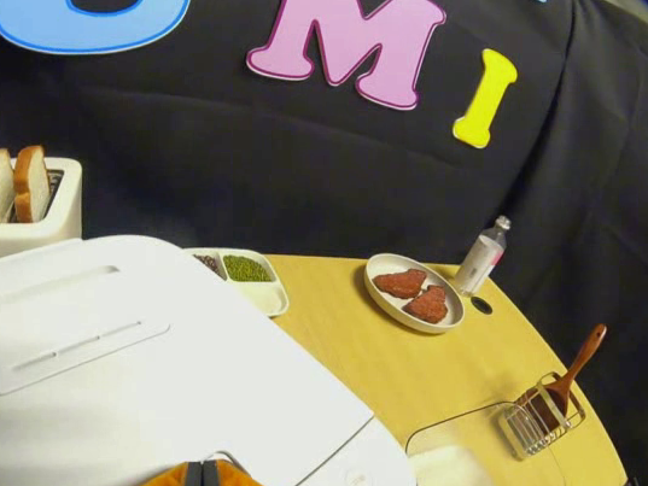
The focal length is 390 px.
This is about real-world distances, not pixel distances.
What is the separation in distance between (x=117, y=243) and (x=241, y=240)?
0.50 metres

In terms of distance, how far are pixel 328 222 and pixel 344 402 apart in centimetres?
65.5

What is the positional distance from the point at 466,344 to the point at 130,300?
62.3 centimetres

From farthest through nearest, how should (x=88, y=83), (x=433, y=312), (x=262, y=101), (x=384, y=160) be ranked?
(x=384, y=160)
(x=433, y=312)
(x=262, y=101)
(x=88, y=83)

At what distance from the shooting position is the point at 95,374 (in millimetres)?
142

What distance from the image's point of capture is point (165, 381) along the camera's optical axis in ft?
0.51

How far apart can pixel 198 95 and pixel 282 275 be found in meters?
0.36

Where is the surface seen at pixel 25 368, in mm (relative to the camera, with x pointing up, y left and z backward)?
(-63, 133, -127)

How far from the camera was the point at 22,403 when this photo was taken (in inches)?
4.39

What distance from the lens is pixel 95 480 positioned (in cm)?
9.9

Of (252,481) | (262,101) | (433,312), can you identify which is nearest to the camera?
(252,481)

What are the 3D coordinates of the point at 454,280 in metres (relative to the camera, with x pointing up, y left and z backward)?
(-0.083, -0.303, -0.850)

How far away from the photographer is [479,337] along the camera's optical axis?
70.3cm

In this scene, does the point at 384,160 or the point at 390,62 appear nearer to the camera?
the point at 390,62

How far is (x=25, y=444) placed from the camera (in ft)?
0.32

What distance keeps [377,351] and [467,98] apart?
2.194 ft

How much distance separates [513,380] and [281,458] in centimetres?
63.8

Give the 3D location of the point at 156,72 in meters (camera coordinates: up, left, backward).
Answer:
(0.294, 0.216, -0.480)

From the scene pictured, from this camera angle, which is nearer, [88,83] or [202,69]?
[88,83]

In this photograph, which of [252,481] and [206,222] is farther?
[206,222]

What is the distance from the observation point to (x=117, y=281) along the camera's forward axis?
0.20m

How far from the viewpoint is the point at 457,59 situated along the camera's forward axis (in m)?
0.72

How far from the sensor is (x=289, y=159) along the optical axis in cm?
68.4
